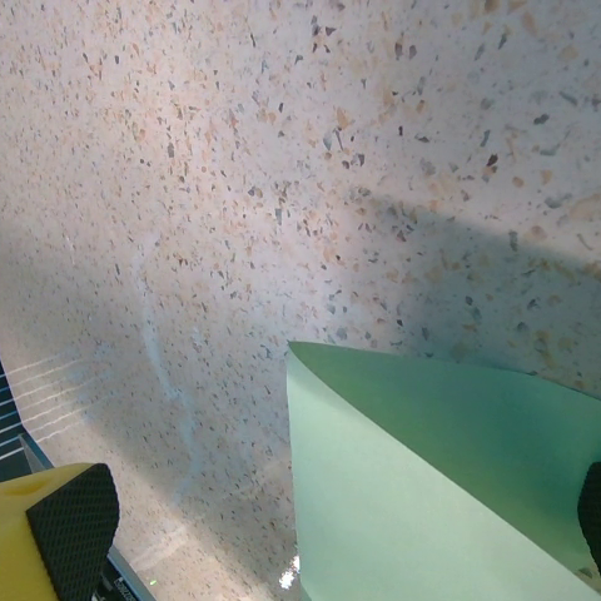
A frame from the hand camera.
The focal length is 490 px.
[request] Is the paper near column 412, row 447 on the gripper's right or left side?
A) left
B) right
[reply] B) right
